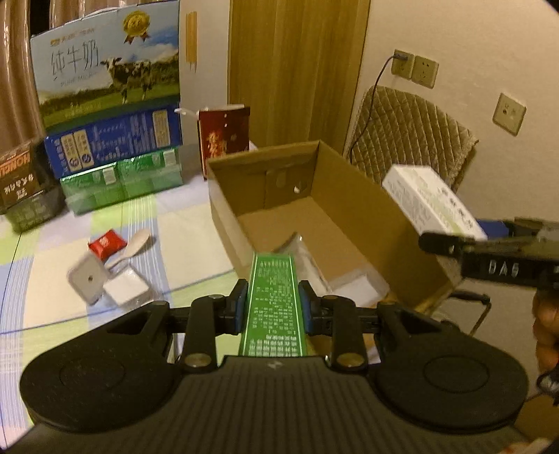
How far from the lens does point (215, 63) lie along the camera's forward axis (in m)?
0.684

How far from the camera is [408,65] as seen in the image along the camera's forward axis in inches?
25.29

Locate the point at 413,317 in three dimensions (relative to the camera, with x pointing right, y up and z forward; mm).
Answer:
(51, -35, 81)

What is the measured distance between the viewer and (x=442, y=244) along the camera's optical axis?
170 mm

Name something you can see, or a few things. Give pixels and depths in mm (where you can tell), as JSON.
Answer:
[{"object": "narrow green box", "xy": [274, 307], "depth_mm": 120}, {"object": "white square", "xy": [126, 288], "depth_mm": 316}, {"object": "checked tablecloth", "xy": [67, 263]}, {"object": "white medicine box", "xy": [430, 203], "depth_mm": 196}, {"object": "red packet", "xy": [106, 243], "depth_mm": 383}, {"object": "dark red box", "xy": [224, 134], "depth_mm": 493}]

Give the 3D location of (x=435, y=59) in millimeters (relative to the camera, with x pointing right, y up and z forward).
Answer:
(480, 489, 555)

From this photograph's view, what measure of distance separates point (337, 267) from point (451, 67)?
2.197 ft

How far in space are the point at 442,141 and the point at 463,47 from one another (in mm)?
304

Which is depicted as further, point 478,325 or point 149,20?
point 478,325

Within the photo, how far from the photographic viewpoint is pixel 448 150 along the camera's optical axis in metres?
0.579

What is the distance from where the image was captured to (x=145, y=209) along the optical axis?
48.6 centimetres

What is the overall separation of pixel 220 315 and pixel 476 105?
0.794 metres

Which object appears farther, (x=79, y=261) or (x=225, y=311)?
(x=79, y=261)

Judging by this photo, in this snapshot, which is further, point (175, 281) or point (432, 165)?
point (432, 165)

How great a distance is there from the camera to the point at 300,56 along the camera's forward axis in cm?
68.1

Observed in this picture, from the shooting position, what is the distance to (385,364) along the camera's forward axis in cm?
5.5

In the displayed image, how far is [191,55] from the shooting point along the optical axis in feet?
2.716

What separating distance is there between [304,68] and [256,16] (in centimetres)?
24.0
